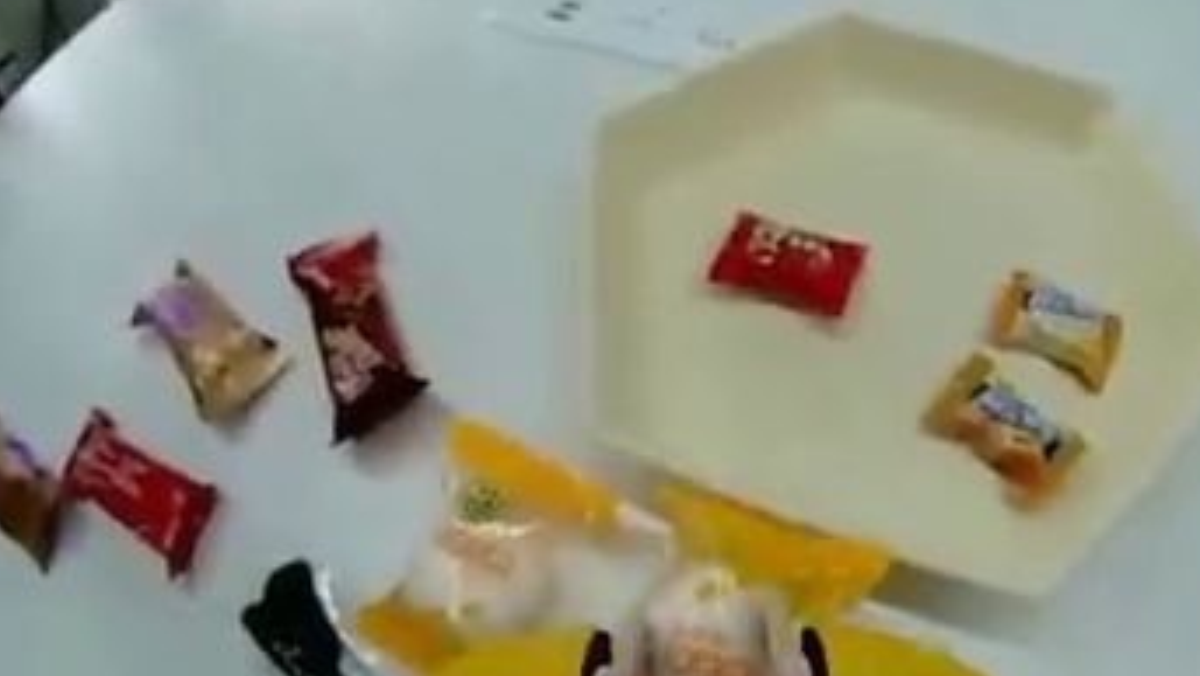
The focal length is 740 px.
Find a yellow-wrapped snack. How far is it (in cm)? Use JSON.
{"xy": [477, 576], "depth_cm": 16.6}
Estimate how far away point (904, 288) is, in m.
0.230
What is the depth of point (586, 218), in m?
0.238
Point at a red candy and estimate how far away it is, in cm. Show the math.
Location: (799, 267)
Endpoints: (725, 244), (855, 284)
Apparent size = √((855 − 725)² + (284 − 244)²) = 136 px
Physical size ≈ 4.2 cm
Depth = focal length × physical size / apparent size = 740 × 4.2 / 136 = 22.9 cm
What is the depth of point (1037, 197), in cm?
25.0
